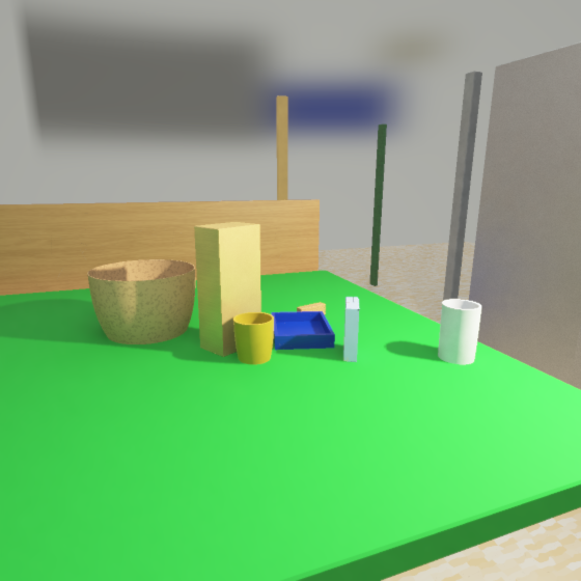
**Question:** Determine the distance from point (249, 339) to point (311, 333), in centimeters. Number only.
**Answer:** 14.6

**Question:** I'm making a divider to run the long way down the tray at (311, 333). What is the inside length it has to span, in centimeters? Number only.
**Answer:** 10.5

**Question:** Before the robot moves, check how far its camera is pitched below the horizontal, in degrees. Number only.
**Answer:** 15

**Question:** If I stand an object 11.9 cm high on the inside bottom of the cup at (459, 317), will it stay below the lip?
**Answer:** nope

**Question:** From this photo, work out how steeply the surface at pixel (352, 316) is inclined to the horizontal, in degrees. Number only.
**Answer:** 90

